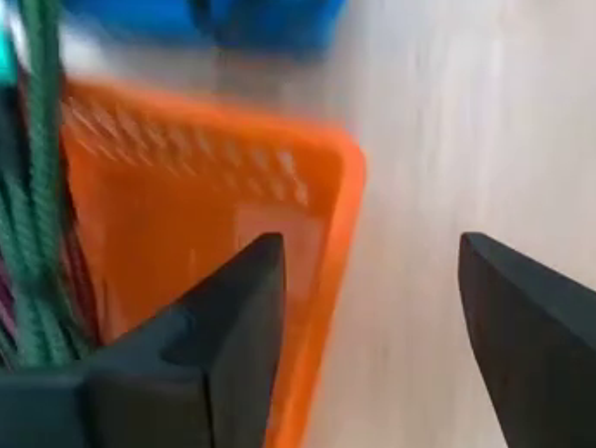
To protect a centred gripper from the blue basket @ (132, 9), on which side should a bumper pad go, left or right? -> left
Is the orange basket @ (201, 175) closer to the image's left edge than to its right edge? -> yes
